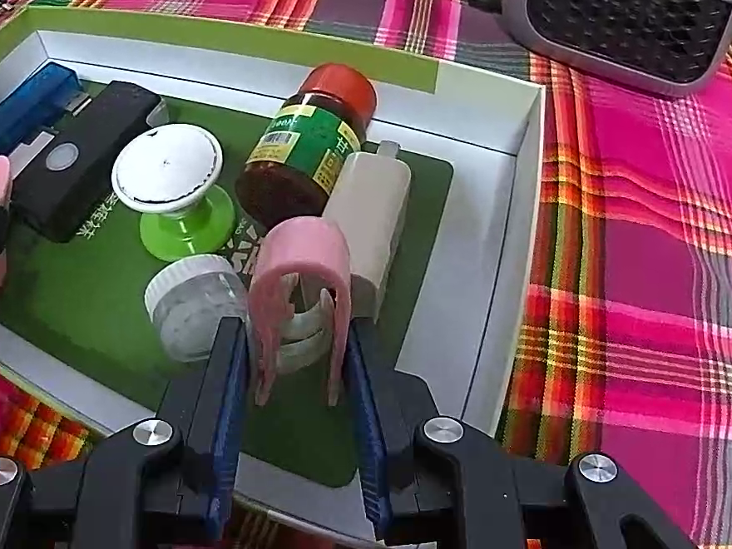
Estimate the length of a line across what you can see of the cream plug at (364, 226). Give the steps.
True size ≈ 2.1 cm
Opposite edges: (323, 216), (400, 236)
Size in the image = √((400 − 323)² + (236 − 216)²) = 80 px
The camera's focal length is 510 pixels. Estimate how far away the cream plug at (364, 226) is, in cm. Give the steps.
Distance = focal length × true size ÷ size in the image = 510 × 2.1 ÷ 80 = 13.4 cm
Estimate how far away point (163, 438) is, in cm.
7.6
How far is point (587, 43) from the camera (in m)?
0.192
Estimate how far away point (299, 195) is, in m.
0.147
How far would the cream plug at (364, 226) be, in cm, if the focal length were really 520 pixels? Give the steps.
Distance = focal length × true size ÷ size in the image = 520 × 2.1 ÷ 80 = 13.7 cm
